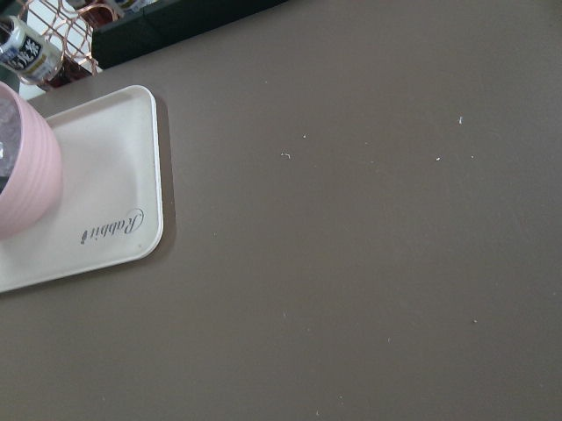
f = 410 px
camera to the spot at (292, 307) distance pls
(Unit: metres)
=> About 0.38 meters from the camera.
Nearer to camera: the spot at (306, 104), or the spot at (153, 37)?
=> The spot at (306, 104) is nearer the lens.
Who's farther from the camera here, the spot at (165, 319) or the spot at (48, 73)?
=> Probably the spot at (48, 73).
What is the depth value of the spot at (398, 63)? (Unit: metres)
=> I'd say 0.40 meters.
